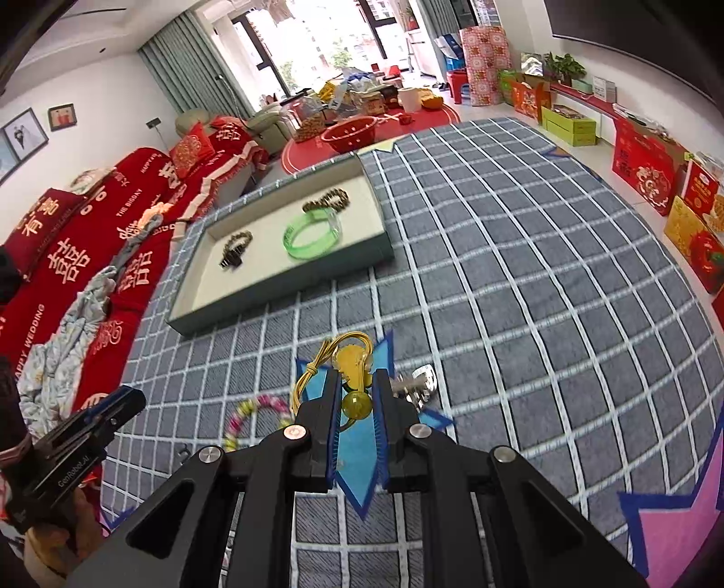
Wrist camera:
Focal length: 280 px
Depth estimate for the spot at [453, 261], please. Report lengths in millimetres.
239 mm, roughly.
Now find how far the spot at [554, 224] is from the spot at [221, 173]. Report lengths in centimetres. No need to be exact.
I'd say 181 cm.
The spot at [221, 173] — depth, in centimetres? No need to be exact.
Approximately 148 cm.
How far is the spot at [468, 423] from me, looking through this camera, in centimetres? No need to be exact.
16 cm from the camera.
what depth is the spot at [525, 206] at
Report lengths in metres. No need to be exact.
Close to 0.24 m.
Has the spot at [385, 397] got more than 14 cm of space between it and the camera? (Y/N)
N.
